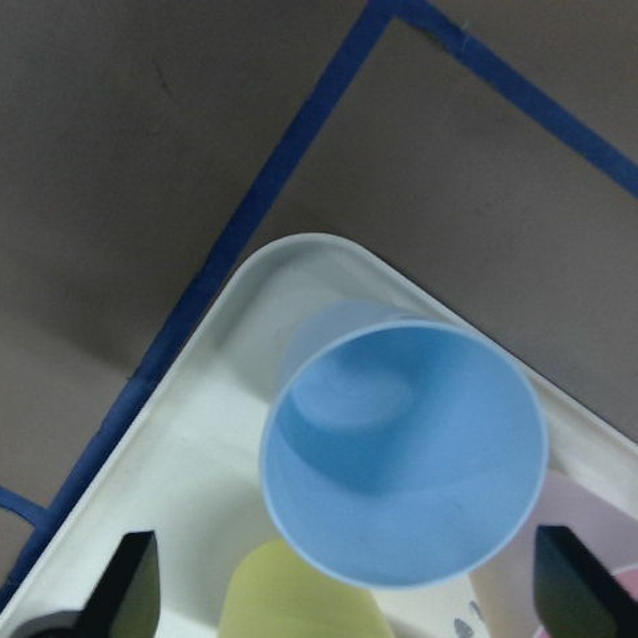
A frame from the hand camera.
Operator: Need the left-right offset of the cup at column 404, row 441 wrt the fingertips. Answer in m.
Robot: Right by 0.028m
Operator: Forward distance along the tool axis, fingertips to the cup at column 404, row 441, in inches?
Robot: 2.7in
